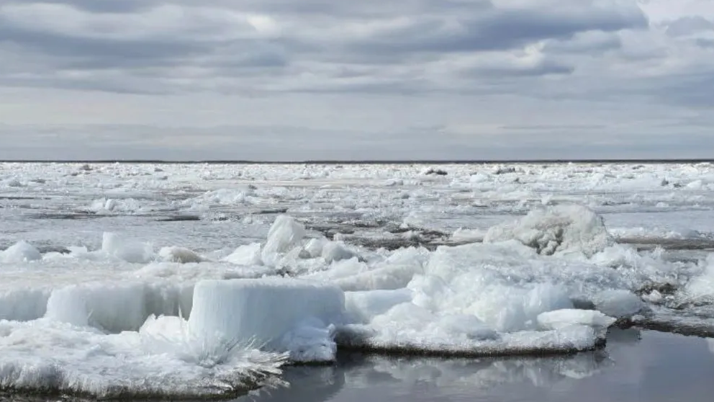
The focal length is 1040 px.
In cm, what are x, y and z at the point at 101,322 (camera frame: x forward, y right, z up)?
(858, -208, -99)

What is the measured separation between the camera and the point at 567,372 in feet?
25.4

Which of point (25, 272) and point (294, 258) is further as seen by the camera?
point (294, 258)

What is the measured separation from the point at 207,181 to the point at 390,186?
11.8m

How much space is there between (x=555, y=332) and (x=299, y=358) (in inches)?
86.2

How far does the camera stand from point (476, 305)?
30.2 ft

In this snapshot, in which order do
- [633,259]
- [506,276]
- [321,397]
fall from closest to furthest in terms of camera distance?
[321,397], [506,276], [633,259]

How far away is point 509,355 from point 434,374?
0.87 m

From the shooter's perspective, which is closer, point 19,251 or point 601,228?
point 19,251

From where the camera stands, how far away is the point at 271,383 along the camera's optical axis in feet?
24.0

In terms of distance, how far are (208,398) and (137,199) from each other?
26.0 meters

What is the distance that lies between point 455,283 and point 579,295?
4.44 feet

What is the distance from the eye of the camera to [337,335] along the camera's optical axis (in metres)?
8.70

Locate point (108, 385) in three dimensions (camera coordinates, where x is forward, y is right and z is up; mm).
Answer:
(6837, -1612, -1198)

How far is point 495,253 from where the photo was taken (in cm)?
1276

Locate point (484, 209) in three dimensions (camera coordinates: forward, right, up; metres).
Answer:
(26.31, 3.25, -0.21)

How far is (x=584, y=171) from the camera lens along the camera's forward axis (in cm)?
6312

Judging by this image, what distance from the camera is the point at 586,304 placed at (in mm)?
10105

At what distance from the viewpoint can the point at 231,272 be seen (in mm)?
9909

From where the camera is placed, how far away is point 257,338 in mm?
7980

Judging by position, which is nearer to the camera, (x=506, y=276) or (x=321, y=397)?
(x=321, y=397)

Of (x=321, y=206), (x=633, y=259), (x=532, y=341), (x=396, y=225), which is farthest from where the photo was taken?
(x=321, y=206)

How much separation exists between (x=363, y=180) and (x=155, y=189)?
16171 millimetres
